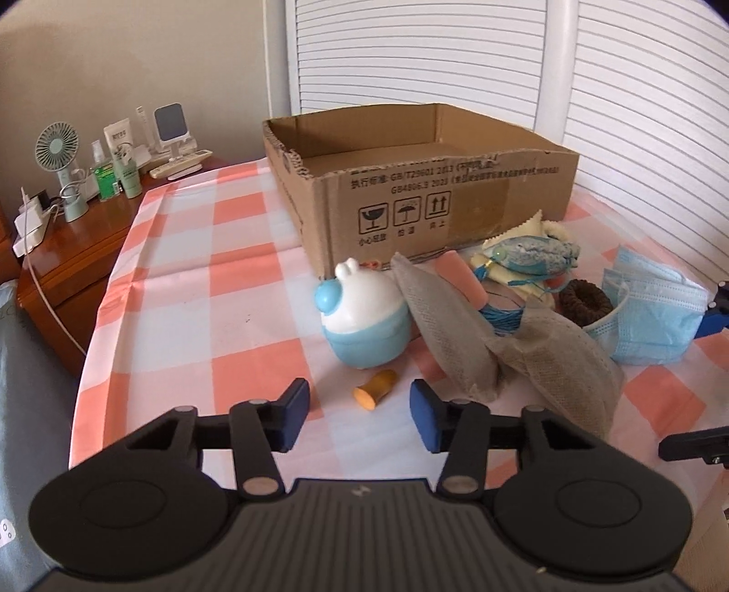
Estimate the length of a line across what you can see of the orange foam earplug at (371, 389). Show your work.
Physical size: about 2.4 cm
Endpoints: (359, 403), (390, 369)
Size in the image = sqrt((390 - 359)^2 + (403 - 369)^2) = 46 px
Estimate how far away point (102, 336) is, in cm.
19.4
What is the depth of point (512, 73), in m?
0.432
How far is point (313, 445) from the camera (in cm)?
14.7
